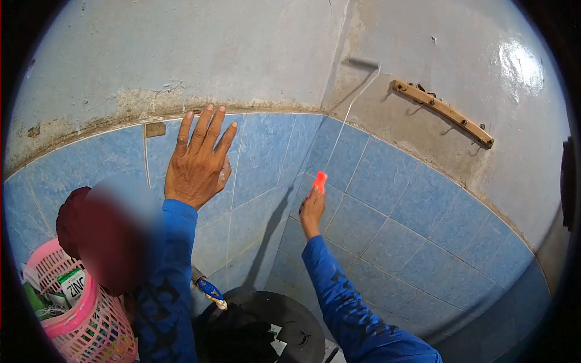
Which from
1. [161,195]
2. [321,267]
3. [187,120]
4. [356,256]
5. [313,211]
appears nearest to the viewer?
[187,120]

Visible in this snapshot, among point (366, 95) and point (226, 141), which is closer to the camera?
point (226, 141)

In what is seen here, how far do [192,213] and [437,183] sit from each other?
0.717 m

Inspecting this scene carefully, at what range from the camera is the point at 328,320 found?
31.8 cm

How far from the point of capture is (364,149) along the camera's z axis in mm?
620

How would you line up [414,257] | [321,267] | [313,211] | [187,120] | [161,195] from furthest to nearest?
[414,257] → [313,211] → [321,267] → [161,195] → [187,120]

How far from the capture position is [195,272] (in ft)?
1.141

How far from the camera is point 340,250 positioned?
32.28 inches

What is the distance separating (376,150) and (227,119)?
0.502m

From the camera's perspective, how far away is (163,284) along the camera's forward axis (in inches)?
6.67

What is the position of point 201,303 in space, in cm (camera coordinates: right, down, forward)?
(-30.2, 41.0, 48.8)

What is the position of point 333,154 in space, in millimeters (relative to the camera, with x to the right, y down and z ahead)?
(163, -108, 689)

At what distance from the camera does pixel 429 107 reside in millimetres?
455

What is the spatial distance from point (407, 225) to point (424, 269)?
0.247 m

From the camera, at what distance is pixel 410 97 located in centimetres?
48.3

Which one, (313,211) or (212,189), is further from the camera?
(313,211)

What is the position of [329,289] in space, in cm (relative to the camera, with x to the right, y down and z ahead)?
(9.0, 24.3, 37.1)

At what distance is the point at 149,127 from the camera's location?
188mm

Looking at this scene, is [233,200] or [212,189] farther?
[233,200]

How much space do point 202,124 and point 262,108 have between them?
0.672 feet

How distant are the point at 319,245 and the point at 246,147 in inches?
12.07

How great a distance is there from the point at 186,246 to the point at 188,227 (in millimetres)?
30

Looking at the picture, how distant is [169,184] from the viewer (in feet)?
0.814
